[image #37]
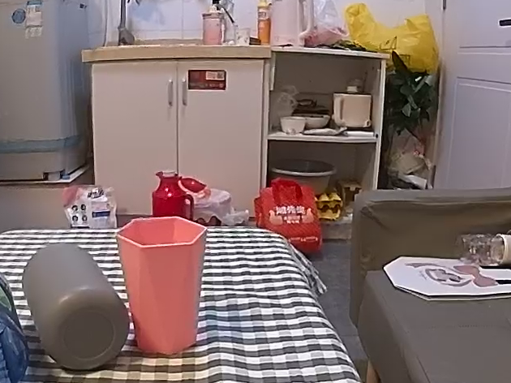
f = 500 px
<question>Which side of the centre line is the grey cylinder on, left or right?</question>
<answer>left</answer>
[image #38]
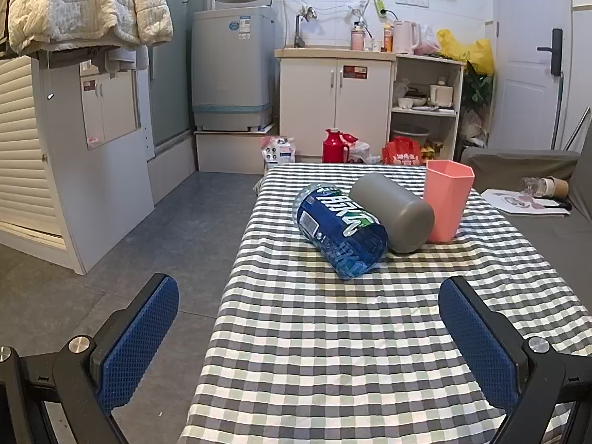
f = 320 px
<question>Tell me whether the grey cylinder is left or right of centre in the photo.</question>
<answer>right</answer>
